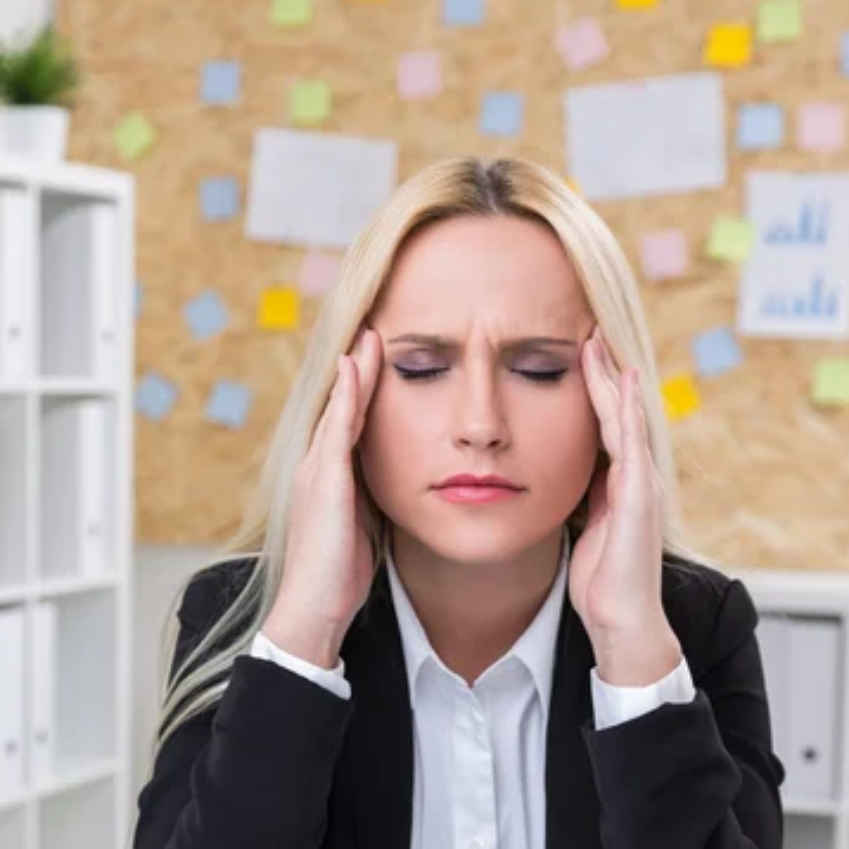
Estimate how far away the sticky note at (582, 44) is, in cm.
398.6
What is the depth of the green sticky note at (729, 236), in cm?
393.2
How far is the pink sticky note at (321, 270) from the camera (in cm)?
415.6
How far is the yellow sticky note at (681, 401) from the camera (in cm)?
398.6
